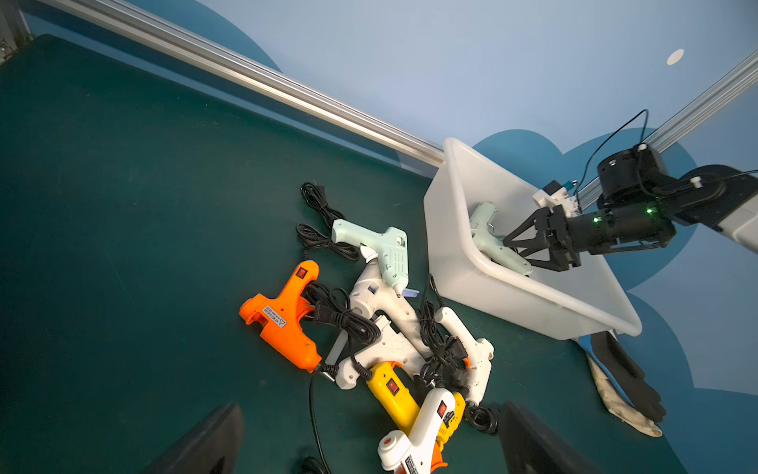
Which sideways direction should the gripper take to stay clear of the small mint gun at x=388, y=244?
Left.

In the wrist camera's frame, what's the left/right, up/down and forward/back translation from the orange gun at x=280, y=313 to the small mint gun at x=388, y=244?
0.118 m right, then 0.070 m up, then 0.074 m forward.

